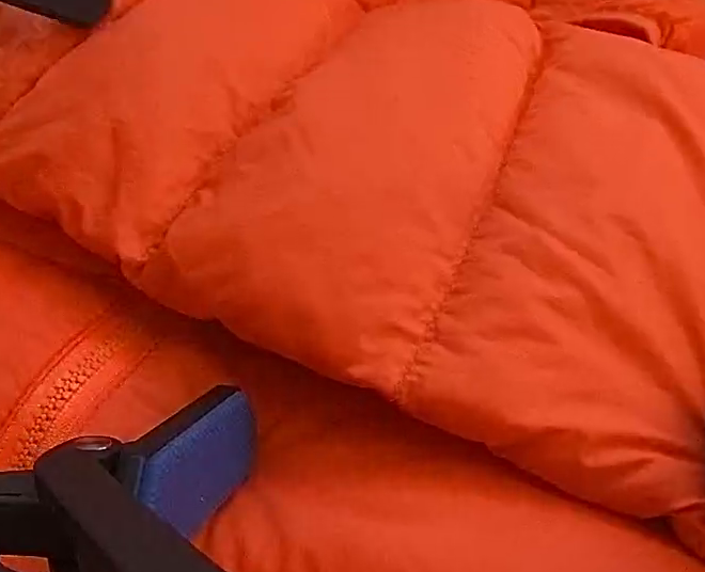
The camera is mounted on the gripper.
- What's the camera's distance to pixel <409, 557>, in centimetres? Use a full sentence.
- Pixel <409, 557> has a depth from the camera of 12.9 cm.
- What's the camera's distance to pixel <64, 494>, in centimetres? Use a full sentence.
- Pixel <64, 494> has a depth from the camera of 8.4 cm.
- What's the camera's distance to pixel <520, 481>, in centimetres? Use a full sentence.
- Pixel <520, 481> has a depth from the camera of 14.0 cm.
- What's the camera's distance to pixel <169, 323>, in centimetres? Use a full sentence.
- Pixel <169, 323> has a depth from the camera of 17.9 cm.
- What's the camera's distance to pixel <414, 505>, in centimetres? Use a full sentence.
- Pixel <414, 505> has a depth from the camera of 13.7 cm.
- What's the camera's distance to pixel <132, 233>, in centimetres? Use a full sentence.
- Pixel <132, 233> has a depth from the camera of 16.3 cm.
